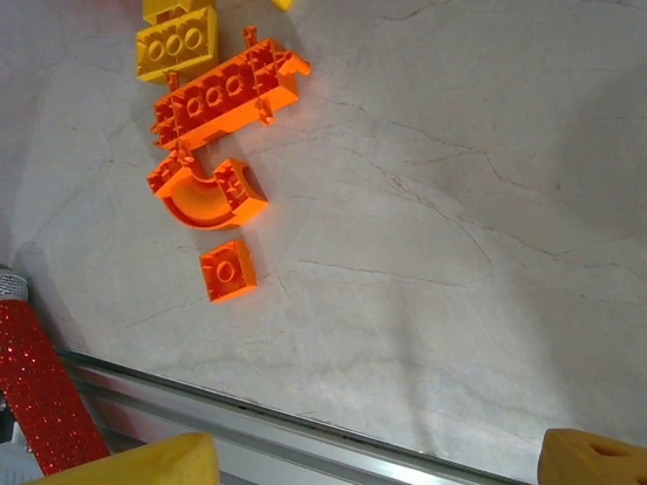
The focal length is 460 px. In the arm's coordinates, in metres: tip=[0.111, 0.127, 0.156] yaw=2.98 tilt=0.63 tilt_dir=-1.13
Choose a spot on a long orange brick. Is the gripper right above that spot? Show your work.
Long orange brick: pixel (225, 93)
Where the gripper would land: (490, 363)
Gap right in the image ≈ -0.149 m
Gap up in the image ≈ 0.160 m
Image right, in the arm's axes = (cos(yaw), sin(yaw)) = (cos(2.98), sin(2.98)) = (-0.987, 0.161)
Image up, in the arm's axes = (-sin(yaw), cos(yaw)) = (-0.161, -0.987)
Move = gap right × image right + gap up × image up = -0.149 × (-0.987, 0.161) + 0.160 × (-0.161, -0.987) = (0.121, -0.182) m
New position = tip + move = (0.111, 0.127) + (0.121, -0.182) = (0.232, -0.055) m
Length of the move = √(0.121² + (-0.182)²) = 0.219 m
Lined up (within 0.02 m)? 0.219 ≥ 0.02, so no
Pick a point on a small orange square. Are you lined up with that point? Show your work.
Small orange square: pixel (229, 270)
Where the gripper would land: (490, 363)
Gap right in the image ≈ -0.158 m
Gap up in the image ≈ 0.053 m
Image right, in the arm's axes = (cos(yaw), sin(yaw)) = (cos(2.98), sin(2.98)) = (-0.987, 0.161)
Image up, in the arm's axes = (-sin(yaw), cos(yaw)) = (-0.161, -0.987)
Move = gap right × image right + gap up × image up = -0.158 × (-0.987, 0.161) + 0.053 × (-0.161, -0.987) = (0.147, -0.078) m
New position = tip + move = (0.111, 0.127) + (0.147, -0.078) = (0.258, 0.049) m
Length of the move = √(0.147² + (-0.078)²) = 0.166 m
Lined up (within 0.02 m)? 0.166 ≥ 0.02, so no
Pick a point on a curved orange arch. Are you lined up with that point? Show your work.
Curved orange arch: pixel (202, 197)
Where the gripper would land: (490, 363)
Gap right in the image ≈ -0.177 m
Gap up in the image ≈ 0.101 m
Image right, in the arm's axes = (cos(yaw), sin(yaw)) = (cos(2.98), sin(2.98)) = (-0.987, 0.161)
Image up, in the arm's axes = (-sin(yaw), cos(yaw)) = (-0.161, -0.987)
Move = gap right × image right + gap up × image up = -0.177 × (-0.987, 0.161) + 0.101 × (-0.161, -0.987) = (0.158, -0.128) m
New position = tip + move = (0.111, 0.127) + (0.158, -0.128) = (0.269, -0.001) m
Length of the move = √(0.158² + (-0.128)²) = 0.203 m
Lined up (within 0.02 m)? 0.203 ≥ 0.02, so no
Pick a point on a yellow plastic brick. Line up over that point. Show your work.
Yellow plastic brick: pixel (177, 43)
Where the gripper would land: (490, 363)
Gap right in the image ≈ -0.189 m
Gap up in the image ≈ 0.201 m
Image right, in the arm's axes = (cos(yaw), sin(yaw)) = (cos(2.98), sin(2.98)) = (-0.987, 0.161)
Image up, in the arm's axes = (-sin(yaw), cos(yaw)) = (-0.161, -0.987)
Move = gap right × image right + gap up × image up = -0.189 × (-0.987, 0.161) + 0.201 × (-0.161, -0.987) = (0.154, -0.229) m
New position = tip + move = (0.111, 0.127) + (0.154, -0.229) = (0.265, -0.102) m
Length of the move = √(0.154² + (-0.229)²) = 0.276 m
Lined up to begin with (within 0.02 m)? 0.276 ≥ 0.02, so no
